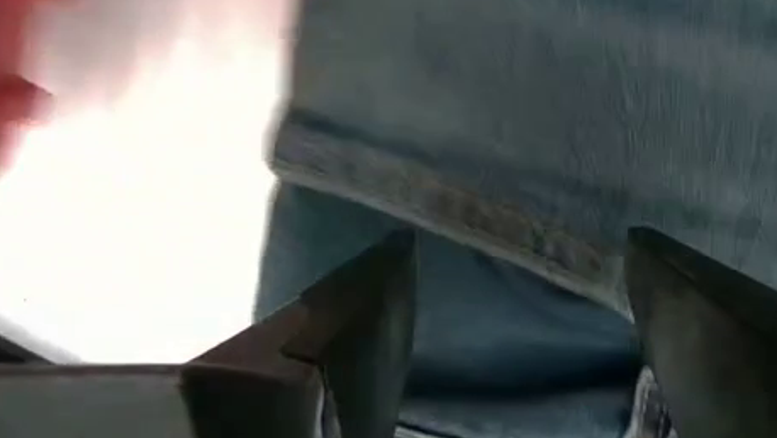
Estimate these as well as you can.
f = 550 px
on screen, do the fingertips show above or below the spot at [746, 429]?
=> In the image, the fingertips are above the spot at [746, 429].
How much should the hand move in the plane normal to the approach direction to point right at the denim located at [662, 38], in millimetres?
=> It's 37 millimetres to the right and 37 millimetres up.
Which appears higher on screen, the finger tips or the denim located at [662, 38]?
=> The denim located at [662, 38] is higher in the 2D image.
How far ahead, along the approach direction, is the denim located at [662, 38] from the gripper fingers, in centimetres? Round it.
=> About 4 centimetres, forward only.
